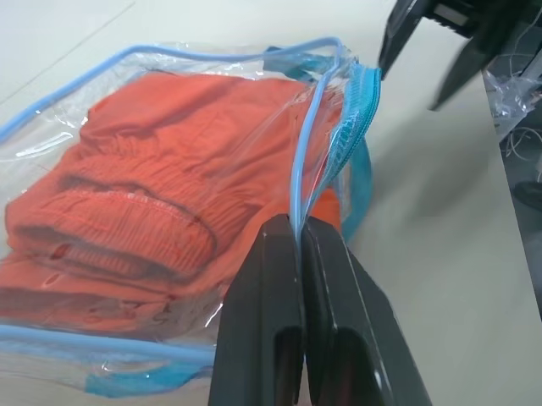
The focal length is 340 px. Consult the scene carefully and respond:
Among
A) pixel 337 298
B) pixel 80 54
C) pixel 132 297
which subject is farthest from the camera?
pixel 80 54

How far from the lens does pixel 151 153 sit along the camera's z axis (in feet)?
0.611

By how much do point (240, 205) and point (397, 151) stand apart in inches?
5.37

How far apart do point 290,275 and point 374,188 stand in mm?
167

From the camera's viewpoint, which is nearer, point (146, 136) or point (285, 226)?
point (285, 226)

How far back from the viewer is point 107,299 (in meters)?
0.145

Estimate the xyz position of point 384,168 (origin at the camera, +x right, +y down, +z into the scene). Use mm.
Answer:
(77, -24, 229)

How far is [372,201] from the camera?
0.212 meters

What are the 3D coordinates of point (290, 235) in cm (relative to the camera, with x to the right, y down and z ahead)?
(0.5, 0.7, 7.7)

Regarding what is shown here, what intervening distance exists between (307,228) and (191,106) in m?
0.156

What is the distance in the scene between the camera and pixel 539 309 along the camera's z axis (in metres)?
0.170

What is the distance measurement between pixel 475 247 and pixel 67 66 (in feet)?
1.261

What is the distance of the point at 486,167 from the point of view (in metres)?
0.231

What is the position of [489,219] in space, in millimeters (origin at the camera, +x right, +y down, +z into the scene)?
(135, 9, 204)

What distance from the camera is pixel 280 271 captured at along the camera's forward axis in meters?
0.066

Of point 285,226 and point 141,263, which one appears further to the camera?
point 141,263

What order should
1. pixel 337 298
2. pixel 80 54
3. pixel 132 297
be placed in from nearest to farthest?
pixel 337 298, pixel 132 297, pixel 80 54

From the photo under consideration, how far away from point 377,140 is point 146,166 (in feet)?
0.529

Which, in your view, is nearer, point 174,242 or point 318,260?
point 318,260

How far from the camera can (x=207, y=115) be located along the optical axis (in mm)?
206

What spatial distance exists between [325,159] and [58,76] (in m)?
0.326

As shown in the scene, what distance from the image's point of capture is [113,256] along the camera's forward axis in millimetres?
148

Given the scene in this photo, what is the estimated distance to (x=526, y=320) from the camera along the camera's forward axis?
0.547ft
